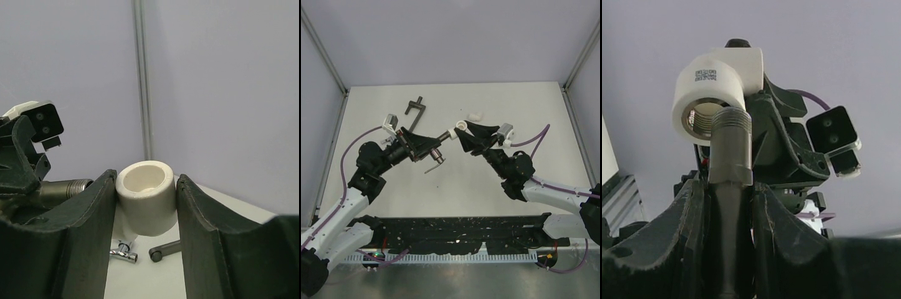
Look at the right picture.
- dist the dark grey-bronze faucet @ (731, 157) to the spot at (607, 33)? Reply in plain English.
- The Euclidean distance from the dark grey-bronze faucet @ (731, 157) to the spot at (607, 33) measures 724 millimetres.
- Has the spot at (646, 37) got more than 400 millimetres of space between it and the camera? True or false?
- True
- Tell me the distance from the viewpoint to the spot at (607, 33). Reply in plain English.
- Looking through the camera, the spot at (607, 33) is about 737 millimetres away.
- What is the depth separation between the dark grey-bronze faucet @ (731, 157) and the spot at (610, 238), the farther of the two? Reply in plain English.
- Along the viewing axis, the spot at (610, 238) lies beyond the dark grey-bronze faucet @ (731, 157) by 489 millimetres.
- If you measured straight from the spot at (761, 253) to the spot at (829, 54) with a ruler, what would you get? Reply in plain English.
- The estimated distance from the spot at (829, 54) to the spot at (761, 253) is 741 millimetres.
